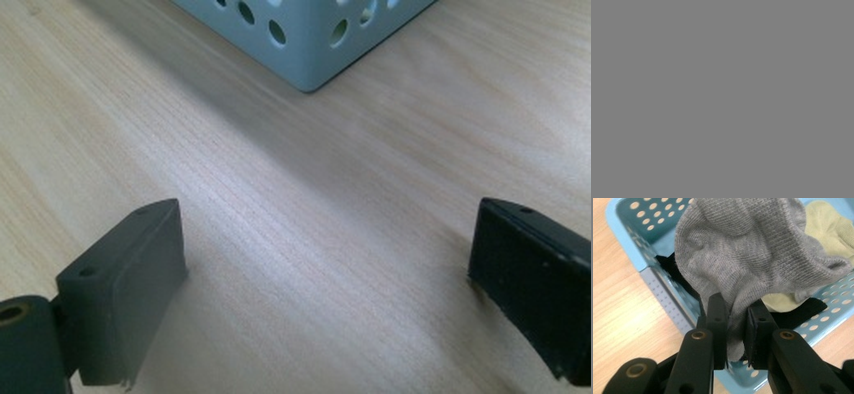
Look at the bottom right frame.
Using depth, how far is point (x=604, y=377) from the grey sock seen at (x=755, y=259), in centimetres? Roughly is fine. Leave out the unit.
25
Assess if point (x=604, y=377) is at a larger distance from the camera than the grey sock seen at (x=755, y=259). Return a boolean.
true
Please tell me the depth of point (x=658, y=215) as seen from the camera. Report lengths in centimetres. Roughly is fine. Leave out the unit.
20
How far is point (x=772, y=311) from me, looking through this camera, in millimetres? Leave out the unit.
215
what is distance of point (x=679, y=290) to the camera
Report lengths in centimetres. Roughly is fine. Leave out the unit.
19
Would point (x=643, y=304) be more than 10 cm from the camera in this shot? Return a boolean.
true
